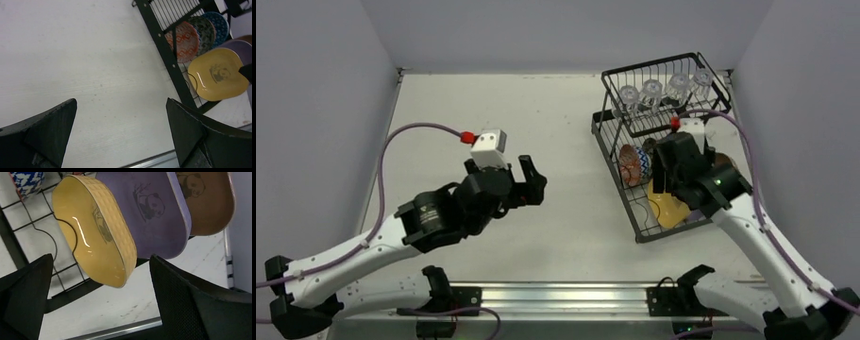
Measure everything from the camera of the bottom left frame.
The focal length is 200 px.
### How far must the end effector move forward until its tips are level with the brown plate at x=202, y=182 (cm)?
13.5 centimeters or so.

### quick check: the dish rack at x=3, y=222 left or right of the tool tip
Left, I think.

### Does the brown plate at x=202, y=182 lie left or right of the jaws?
Right, that's it.

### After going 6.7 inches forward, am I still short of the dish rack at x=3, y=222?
no

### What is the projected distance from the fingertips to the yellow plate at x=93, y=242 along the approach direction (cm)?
8.7 centimeters.

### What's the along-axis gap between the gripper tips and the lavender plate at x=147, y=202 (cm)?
Around 12.2 centimeters to go.

